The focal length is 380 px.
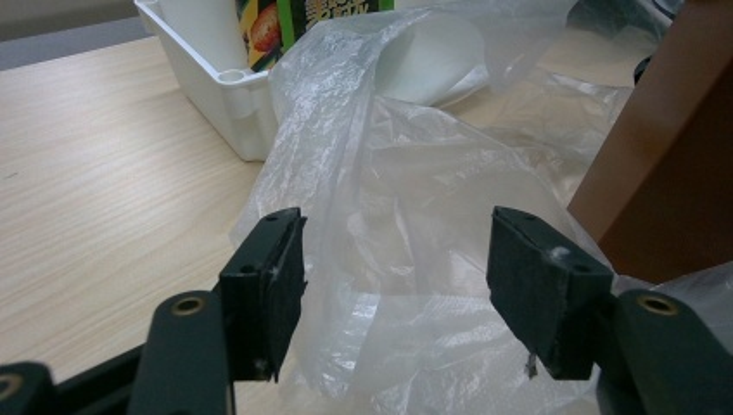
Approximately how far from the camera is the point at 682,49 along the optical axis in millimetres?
120

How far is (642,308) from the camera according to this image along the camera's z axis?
0.204ft

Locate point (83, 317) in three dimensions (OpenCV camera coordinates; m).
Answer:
(-0.154, 0.060, 0.203)

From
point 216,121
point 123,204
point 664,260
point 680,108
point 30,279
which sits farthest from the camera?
point 216,121

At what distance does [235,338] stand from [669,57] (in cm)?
15.8

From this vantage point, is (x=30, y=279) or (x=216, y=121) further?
(x=216, y=121)

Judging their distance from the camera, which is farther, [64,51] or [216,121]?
[64,51]

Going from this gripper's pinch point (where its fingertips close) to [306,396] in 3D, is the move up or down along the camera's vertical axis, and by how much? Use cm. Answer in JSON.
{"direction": "down", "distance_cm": 8.2}

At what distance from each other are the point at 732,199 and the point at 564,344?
0.318 feet

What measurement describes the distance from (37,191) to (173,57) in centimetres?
14.2

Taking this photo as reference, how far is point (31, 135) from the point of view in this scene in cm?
31.6

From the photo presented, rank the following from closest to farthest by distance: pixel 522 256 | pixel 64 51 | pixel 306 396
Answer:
1. pixel 522 256
2. pixel 306 396
3. pixel 64 51

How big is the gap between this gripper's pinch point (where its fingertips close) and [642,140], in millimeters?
96

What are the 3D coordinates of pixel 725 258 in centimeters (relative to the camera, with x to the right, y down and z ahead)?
(12.9, 1.8, 13.4)

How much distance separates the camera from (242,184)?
27.9cm

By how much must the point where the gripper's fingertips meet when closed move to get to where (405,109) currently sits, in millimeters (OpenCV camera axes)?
(8, -51, 54)

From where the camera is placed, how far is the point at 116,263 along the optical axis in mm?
228

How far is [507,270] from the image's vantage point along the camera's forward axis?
0.296ft

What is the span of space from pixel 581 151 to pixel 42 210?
387 millimetres

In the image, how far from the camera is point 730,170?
114 millimetres

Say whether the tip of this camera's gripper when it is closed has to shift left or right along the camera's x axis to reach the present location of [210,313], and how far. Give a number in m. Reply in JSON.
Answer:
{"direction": "left", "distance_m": 0.037}

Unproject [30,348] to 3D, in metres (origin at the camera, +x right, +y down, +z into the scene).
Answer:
(-0.172, 0.072, 0.191)

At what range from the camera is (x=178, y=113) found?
345mm

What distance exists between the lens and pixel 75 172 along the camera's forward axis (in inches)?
11.24

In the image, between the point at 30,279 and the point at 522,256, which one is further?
the point at 30,279

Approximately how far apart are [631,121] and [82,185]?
1.111ft

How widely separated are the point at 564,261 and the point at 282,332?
60 mm
